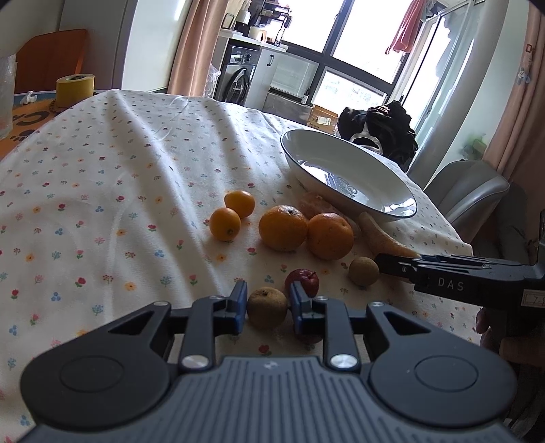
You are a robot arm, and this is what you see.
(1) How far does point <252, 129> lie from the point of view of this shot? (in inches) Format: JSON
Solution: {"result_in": 16.0}
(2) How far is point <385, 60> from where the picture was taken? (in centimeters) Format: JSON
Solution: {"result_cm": 204.5}
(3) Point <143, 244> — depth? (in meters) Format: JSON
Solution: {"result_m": 0.170}
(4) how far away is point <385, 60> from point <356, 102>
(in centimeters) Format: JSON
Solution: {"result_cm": 62.5}
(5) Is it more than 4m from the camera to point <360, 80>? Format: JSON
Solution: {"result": false}
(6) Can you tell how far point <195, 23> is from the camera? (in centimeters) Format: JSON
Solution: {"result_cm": 84.3}
